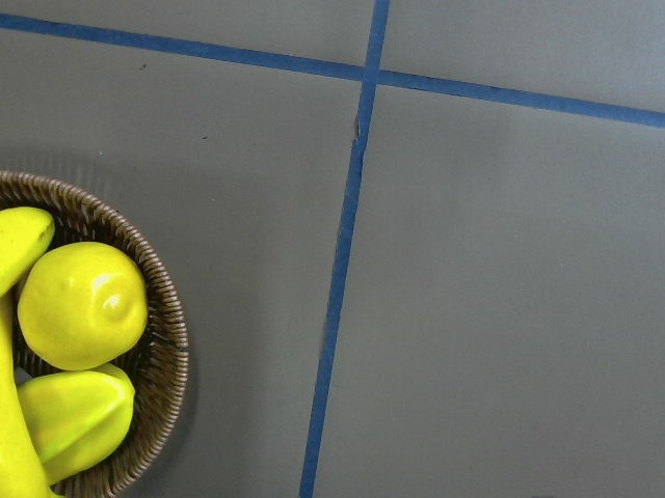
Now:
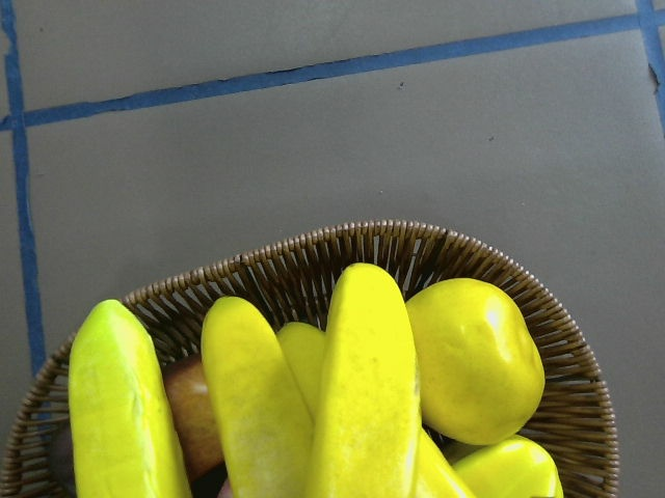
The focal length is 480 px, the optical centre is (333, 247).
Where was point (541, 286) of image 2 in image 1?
[161, 269]
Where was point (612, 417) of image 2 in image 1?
[183, 380]
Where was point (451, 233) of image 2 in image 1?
[101, 207]
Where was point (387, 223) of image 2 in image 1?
[54, 183]
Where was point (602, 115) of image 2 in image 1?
[301, 147]
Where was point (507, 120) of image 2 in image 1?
[222, 126]
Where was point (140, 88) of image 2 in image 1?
out of view
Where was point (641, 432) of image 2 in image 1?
[246, 400]
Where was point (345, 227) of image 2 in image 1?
[20, 176]
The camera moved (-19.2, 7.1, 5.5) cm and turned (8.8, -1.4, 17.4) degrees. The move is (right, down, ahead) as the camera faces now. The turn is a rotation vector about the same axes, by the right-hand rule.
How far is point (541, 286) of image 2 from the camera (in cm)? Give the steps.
In image 1: (161, 269)
Lens distortion: small
Corrected for the turn = (161, 269) rotated by (-8.8, 1.4, -17.4) degrees = (195, 393)
Parallax in x = 195 - 541 = -346 px
Pixels from centre = 195 - 333 = -138 px
Depth = (focal length * move right - pixels from centre * move ahead) / parallax = (480 * (-19.2) - (-138) * 5.5) / (-346) = (-9216 - (-759)) / (-346) = -8457 / (-346) = 24.4 cm
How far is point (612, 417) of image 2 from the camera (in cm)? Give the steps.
In image 1: (183, 380)
Lens distortion: small
Corrected for the turn = (183, 380) rotated by (-8.8, 1.4, -17.4) degrees = (247, 502)
Parallax in x = 247 - 612 = -365 px
Pixels from centre = 247 - 333 = -86 px
Depth = (focal length * move right - pixels from centre * move ahead) / parallax = (480 * (-19.2) - (-86) * 5.5) / (-365) = (-9216 - (-473)) / (-365) = -8743 / (-365) = 24.0 cm
